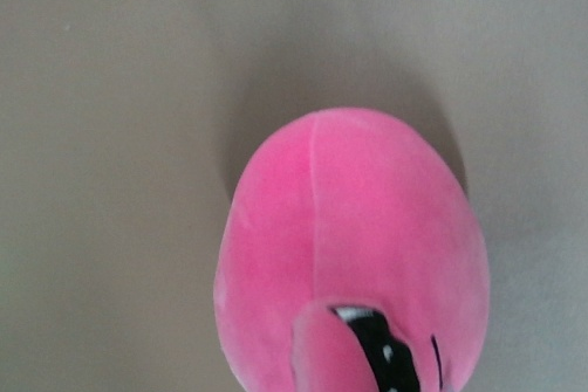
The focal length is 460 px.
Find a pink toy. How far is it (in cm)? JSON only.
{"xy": [350, 282], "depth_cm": 14.7}
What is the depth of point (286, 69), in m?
0.252
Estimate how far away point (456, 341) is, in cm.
16.8
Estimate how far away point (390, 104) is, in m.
0.246
